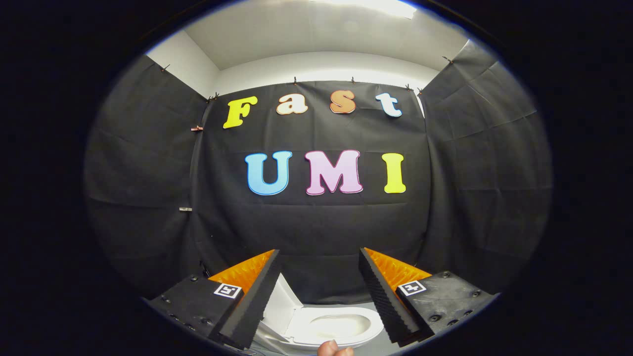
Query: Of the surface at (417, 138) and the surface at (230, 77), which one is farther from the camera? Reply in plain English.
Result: Farther: the surface at (230, 77)
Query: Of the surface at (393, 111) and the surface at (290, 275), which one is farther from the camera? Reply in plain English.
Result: Farther: the surface at (393, 111)
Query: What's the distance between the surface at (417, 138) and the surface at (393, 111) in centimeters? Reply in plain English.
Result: About 31.2 cm apart.
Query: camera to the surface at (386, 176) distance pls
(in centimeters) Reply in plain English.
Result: About 102.5 cm.
